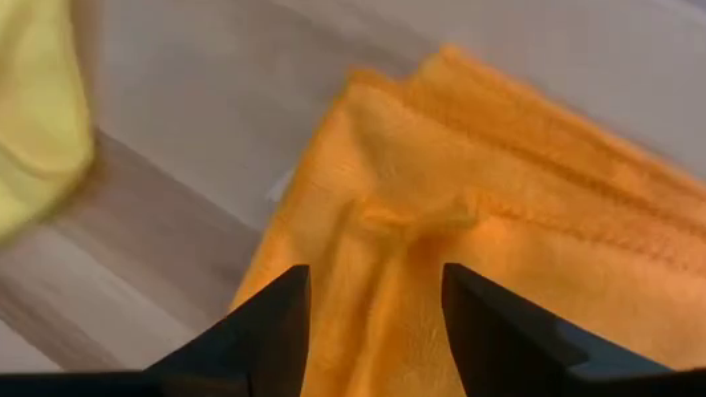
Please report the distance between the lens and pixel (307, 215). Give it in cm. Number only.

14.0

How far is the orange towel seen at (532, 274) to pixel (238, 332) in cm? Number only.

9.5

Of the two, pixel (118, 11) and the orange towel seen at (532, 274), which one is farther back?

pixel (118, 11)

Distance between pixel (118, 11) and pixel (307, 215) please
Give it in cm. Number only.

10.4

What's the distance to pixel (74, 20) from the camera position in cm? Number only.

15.7

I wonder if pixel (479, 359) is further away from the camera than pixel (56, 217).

no

